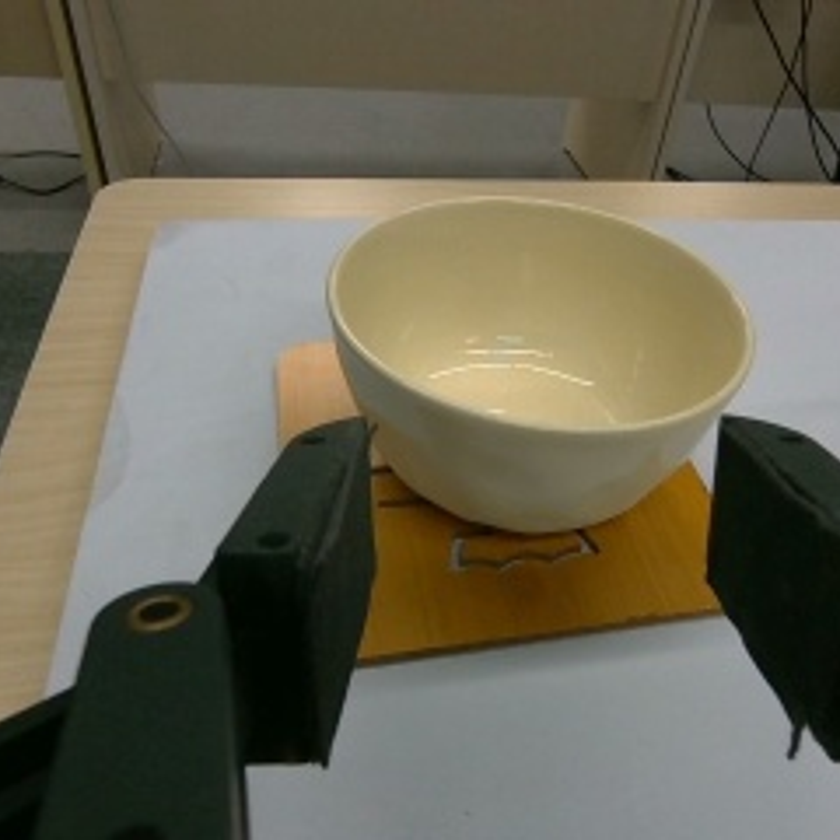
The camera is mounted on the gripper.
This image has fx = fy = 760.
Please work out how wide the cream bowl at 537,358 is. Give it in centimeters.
10.7 cm.
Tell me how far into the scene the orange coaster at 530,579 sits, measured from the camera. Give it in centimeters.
22.1 cm.
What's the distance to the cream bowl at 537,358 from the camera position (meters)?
0.277 m.
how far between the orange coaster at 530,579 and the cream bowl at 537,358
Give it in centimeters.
8.8 cm.
